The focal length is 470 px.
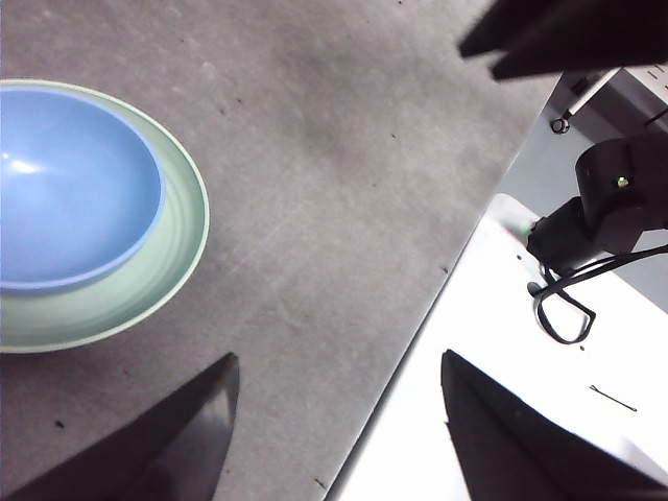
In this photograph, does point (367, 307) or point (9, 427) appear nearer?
point (9, 427)

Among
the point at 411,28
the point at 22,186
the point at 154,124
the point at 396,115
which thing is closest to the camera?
the point at 22,186

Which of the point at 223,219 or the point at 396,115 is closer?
the point at 223,219

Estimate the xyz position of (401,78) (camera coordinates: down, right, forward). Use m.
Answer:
(-0.207, 0.071, 0.569)

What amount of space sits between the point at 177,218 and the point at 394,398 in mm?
205

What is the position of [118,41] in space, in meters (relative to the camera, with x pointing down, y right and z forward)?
(-0.182, -0.193, 0.412)

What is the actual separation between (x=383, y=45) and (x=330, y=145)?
206mm

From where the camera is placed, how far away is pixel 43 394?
10.58 inches

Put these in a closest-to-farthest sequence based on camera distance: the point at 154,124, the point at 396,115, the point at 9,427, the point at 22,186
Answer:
the point at 9,427 < the point at 22,186 < the point at 154,124 < the point at 396,115

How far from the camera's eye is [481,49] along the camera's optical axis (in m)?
0.276

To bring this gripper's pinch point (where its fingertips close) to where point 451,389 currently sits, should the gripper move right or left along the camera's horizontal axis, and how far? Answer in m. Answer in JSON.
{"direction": "right", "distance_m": 0.024}

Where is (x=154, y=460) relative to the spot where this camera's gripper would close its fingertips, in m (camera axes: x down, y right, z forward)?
(0.005, -0.031, -0.046)

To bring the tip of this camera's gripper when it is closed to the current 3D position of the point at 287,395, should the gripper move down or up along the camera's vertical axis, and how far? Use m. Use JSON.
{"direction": "down", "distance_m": 0.070}

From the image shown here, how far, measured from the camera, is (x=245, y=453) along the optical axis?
0.978 ft

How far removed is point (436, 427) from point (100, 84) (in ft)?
1.241

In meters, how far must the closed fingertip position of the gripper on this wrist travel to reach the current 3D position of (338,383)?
0.233

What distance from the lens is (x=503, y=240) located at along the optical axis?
1.638ft

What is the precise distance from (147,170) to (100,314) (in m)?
0.097

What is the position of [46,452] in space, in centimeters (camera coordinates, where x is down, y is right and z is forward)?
(10.9, -16.0, 25.7)

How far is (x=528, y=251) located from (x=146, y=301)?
0.386m

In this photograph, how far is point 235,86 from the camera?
0.444 m

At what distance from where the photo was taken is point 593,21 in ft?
0.741

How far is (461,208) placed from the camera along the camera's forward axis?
0.500m

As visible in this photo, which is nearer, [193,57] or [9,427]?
[9,427]

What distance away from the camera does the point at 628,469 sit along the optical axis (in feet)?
0.236

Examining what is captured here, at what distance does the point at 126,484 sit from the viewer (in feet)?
0.230

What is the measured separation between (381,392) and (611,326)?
0.295 metres
